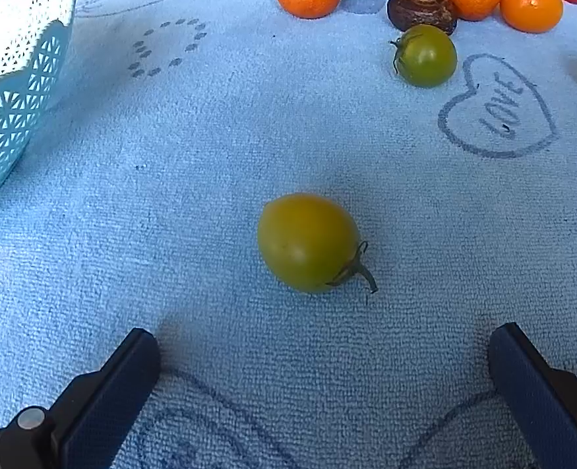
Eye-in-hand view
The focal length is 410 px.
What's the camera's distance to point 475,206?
Approx. 133 mm
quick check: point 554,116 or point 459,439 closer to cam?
Point 459,439
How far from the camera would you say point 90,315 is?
Approx. 123 mm
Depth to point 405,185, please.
Approx. 142 mm
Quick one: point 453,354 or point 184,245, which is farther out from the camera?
Point 184,245
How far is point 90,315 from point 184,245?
Approx. 41 mm
